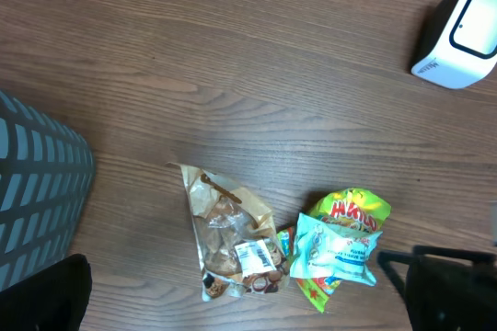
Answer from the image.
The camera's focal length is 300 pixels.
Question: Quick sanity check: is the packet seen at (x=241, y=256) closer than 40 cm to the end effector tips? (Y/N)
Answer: Y

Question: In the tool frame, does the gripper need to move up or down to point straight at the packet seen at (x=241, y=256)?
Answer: down

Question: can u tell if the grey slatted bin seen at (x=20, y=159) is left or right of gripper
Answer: left

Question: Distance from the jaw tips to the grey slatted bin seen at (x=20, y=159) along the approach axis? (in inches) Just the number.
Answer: 4.7

